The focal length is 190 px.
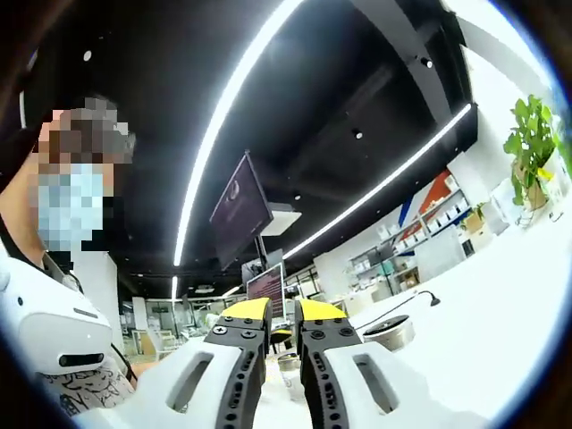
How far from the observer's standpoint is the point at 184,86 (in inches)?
59.21

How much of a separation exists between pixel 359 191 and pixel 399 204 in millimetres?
1932

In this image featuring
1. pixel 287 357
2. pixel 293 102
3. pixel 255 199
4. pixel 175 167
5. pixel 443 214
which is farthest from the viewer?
pixel 443 214

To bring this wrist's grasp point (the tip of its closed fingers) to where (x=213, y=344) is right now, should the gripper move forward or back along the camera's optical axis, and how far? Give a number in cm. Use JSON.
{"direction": "back", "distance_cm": 6.5}

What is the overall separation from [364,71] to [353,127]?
919 mm

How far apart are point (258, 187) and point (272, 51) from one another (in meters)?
1.731

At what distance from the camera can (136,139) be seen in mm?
1788

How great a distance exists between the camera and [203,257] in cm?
480.1

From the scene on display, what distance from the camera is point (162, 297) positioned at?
227.10 inches

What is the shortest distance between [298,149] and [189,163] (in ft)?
5.309

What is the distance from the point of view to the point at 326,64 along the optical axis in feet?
5.390

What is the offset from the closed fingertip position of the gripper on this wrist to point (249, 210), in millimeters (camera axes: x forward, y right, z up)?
(672, -159, 69)

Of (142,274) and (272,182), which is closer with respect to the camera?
(272,182)

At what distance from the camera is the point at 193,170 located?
200.0cm

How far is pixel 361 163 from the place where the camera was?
10.522ft

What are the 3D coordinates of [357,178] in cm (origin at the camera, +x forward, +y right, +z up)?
(355.6, 146.7, 71.0)

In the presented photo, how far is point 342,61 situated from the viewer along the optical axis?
1.606 m

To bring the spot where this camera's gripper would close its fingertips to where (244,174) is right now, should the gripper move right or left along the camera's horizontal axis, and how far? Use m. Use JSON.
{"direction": "left", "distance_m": 0.191}

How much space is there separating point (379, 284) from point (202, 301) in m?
4.917

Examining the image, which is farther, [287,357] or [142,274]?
[142,274]

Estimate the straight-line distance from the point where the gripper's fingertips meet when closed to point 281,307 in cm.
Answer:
60.7

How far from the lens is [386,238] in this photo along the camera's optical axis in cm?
486.8

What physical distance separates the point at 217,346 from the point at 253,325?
0.067ft

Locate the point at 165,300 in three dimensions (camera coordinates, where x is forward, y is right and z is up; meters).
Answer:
(5.705, -4.606, -3.398)

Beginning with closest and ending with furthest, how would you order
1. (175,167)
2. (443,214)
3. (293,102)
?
(293,102) < (175,167) < (443,214)

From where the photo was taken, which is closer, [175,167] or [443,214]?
[175,167]

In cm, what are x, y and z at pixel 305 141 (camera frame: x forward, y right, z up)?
(259.9, 30.6, 104.8)
